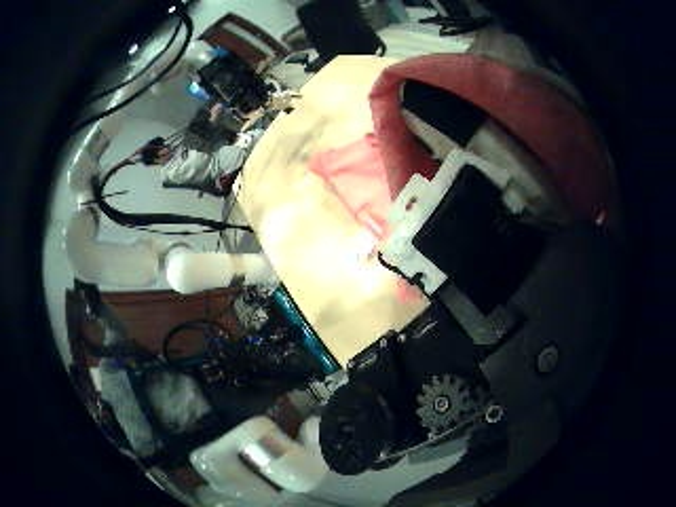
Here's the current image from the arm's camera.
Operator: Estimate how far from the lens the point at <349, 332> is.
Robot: 12.9 in.
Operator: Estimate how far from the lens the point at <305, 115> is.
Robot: 17.0 in.
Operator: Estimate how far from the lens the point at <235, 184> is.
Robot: 24.5 in.
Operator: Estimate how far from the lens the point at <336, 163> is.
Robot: 11.8 in.
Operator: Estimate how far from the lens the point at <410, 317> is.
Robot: 10.6 in.
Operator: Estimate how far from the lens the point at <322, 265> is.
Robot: 14.6 in.
